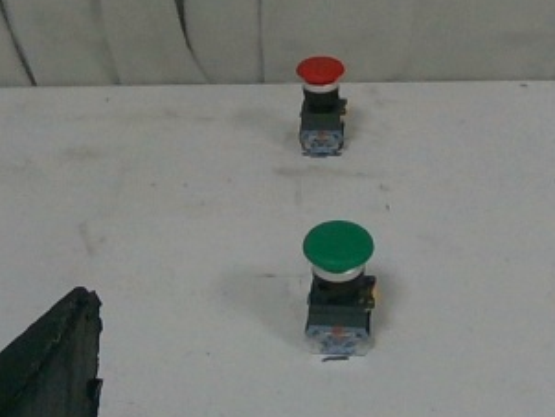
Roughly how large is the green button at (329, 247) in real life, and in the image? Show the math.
Physical size ~ 3.7 cm
Edges: (304, 247), (372, 247)
Size in the image = 372 - 304 = 68 px
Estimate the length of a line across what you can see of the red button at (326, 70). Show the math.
Physical size ~ 3.8 cm
Edges: (296, 70), (344, 70)
Size in the image = 344 - 296 = 48 px
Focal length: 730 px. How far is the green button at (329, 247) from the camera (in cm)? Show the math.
Depth = focal length * physical size / size in the image = 730 * 3.7 / 68 = 39.7 cm
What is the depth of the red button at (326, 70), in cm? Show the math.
Depth = focal length * physical size / size in the image = 730 * 3.8 / 48 = 57.8 cm
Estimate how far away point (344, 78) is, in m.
0.712
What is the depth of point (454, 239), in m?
0.513
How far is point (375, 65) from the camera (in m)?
0.700
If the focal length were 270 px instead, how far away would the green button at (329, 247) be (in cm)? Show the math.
Depth = focal length * physical size / size in the image = 270 * 3.7 / 68 = 14.7 cm
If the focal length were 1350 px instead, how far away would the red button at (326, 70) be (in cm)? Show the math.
Depth = focal length * physical size / size in the image = 1350 * 3.8 / 48 = 106.9 cm
